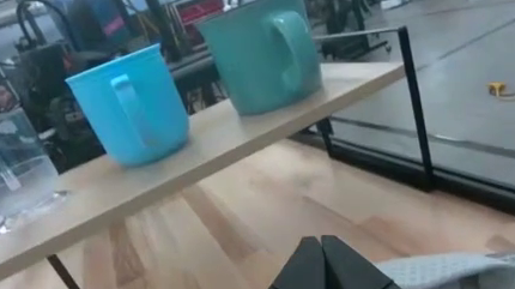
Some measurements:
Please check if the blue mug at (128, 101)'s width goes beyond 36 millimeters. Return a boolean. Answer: true
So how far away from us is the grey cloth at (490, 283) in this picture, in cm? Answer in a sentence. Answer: The estimated depth of the grey cloth at (490, 283) from the camera is 26.1 centimeters.
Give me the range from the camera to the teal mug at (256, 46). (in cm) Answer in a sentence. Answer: From the lens, the teal mug at (256, 46) is about 34.2 centimeters away.
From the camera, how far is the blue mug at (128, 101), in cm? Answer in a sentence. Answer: The blue mug at (128, 101) is at a depth of 31.1 centimeters.
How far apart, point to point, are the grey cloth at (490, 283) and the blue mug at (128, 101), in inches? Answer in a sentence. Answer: The straight-line distance between the grey cloth at (490, 283) and the blue mug at (128, 101) is 11.8 inches.
